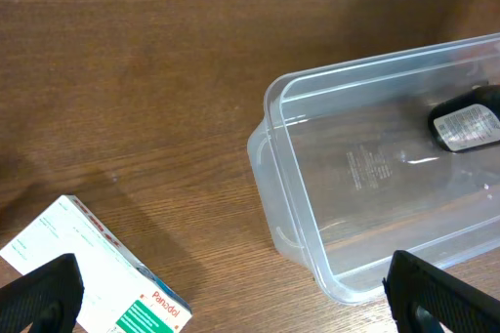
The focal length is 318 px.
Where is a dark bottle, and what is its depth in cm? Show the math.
Location: (481, 118)
Edge pixels: (484, 87), (499, 142)
Size in the image = sqrt((499 - 484)^2 + (142 - 87)^2) = 57 px
Real size ≈ 4.7 cm
Depth = focal length * real size / size in the image = 318 * 4.7 / 57 = 26.2 cm
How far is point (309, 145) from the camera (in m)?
0.287
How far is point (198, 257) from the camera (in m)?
0.249
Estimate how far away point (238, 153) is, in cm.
27.2
